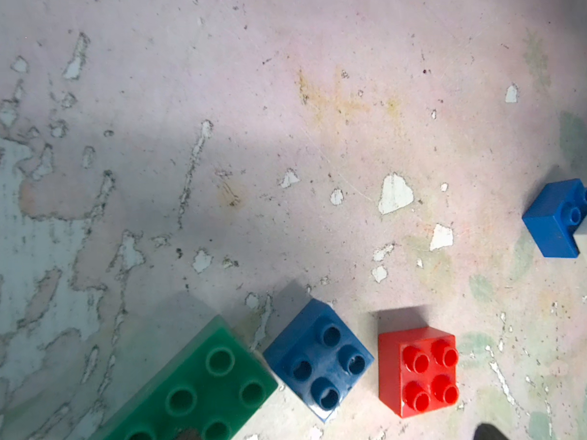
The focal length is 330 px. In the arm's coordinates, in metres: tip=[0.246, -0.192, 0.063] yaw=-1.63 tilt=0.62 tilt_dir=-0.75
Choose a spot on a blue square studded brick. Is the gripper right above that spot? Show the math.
Blue square studded brick: pixel (316, 356)
Spot straight below the gripper: (304, 389)
Error right in the picture ≈ 0.005 m
Error up in the picture ≈ 0.010 m
Picture right, in the arm's axes = (cos(yaw), sin(yaw)) = (cos(-1.63), sin(-1.63)) = (-0.059, -0.998)
Picture up, in the arm's axes = (-sin(yaw), cos(yaw)) = (0.998, -0.059)
Move = error right × picture right + error up × picture up = 0.005 × (-0.059, -0.998) + 0.010 × (0.998, -0.059) = (0.010, -0.006) m
New position = tip + move = (0.246, -0.192) + (0.010, -0.006) = (0.256, -0.198) m
Distance to move = √(0.010² + (-0.006)²) = 0.012 m
Lined up (within 0.02 m)? 0.012 < 0.02, so yes
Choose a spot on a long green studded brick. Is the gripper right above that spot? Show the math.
Long green studded brick: pixel (213, 385)
Spot straight below the gripper: (304, 389)
Error right in the picture ≈ -0.032 m
Error up in the picture ≈ 0.007 m
Picture right, in the arm's axes = (cos(yaw), sin(yaw)) = (cos(-1.63), sin(-1.63)) = (-0.059, -0.998)
Picture up, in the arm's axes = (-sin(yaw), cos(yaw)) = (0.998, -0.059)
Move = error right × picture right + error up × picture up = -0.032 × (-0.059, -0.998) + 0.007 × (0.998, -0.059) = (0.009, 0.032) m
New position = tip + move = (0.246, -0.192) + (0.009, 0.032) = (0.255, -0.160) m
Distance to move = √(0.009² + 0.032²) = 0.033 m
Lined up (within 0.02 m)? 0.033 ≥ 0.02, so no
